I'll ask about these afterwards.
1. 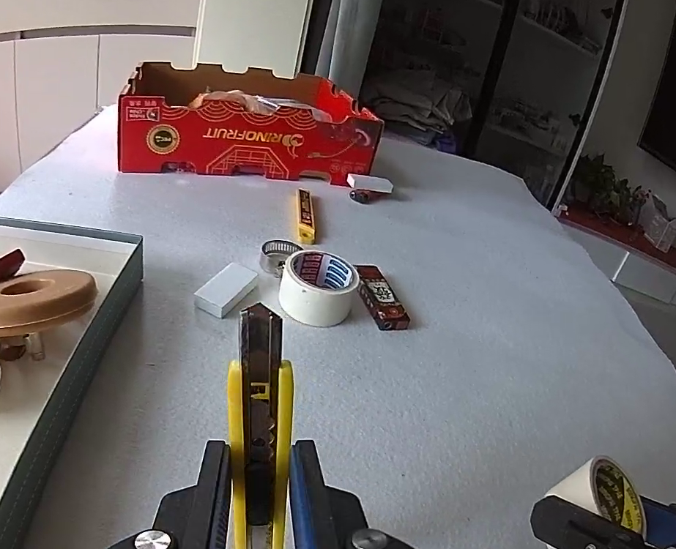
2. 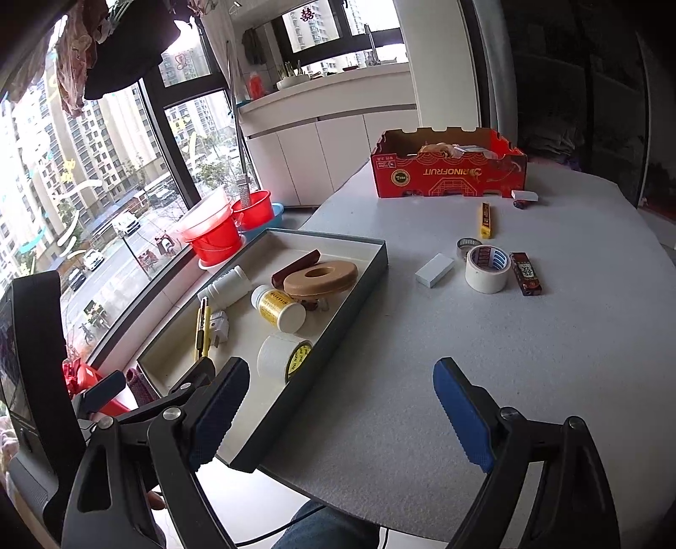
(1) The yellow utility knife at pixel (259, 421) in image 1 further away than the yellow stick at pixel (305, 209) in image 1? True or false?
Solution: false
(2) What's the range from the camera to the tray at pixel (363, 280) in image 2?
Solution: roughly 271 mm
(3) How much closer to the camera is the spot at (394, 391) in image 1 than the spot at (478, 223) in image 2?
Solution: 79 mm
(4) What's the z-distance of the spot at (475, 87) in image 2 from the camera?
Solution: roughly 679 mm
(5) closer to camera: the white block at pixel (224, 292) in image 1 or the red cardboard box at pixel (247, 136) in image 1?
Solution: the white block
